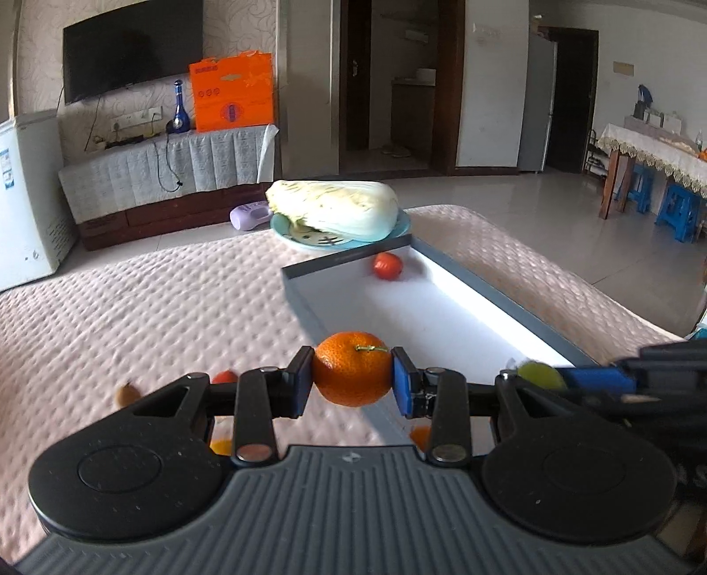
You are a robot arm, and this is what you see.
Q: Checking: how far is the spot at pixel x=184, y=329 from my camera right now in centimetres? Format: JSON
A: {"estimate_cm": 31.9}
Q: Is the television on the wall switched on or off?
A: It looks off
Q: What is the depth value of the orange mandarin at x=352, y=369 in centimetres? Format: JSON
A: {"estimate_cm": 13.4}
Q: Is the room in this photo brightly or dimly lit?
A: Brightly lit
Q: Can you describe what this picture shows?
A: A black gripper holds an orange fruit above a quilted pink surface with a shallow white box, other produce and a cabbage on a plate, in a tiled living room.
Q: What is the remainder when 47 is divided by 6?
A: The remainder is 5, because 6 times 7 is 42.
